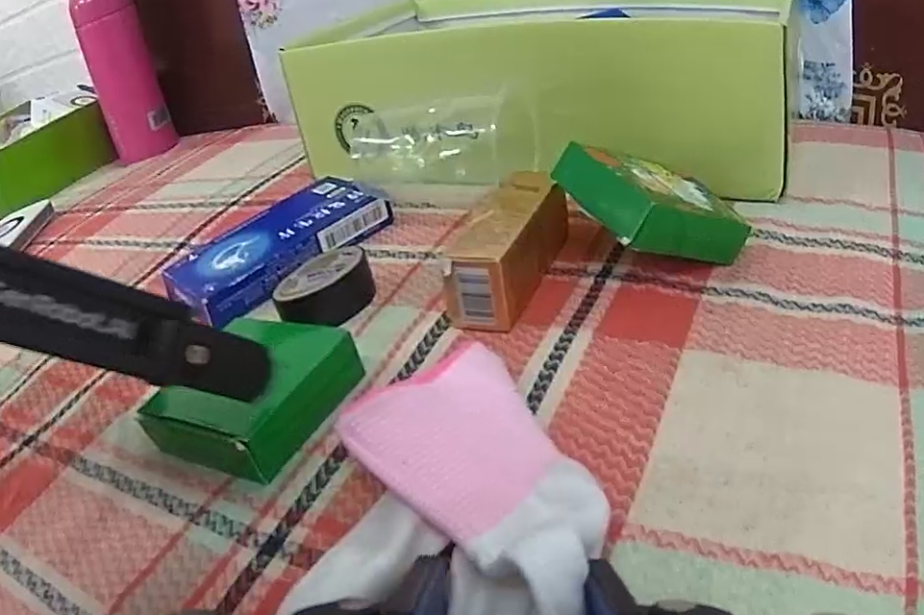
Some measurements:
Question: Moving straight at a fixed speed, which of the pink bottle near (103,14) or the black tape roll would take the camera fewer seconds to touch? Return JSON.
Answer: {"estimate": "the black tape roll"}

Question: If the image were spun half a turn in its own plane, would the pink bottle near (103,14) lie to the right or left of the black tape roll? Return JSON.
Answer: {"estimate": "right"}

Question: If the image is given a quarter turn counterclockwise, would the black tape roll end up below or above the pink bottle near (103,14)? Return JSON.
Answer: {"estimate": "above"}

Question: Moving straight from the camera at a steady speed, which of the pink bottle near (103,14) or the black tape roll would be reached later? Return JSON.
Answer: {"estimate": "the pink bottle"}

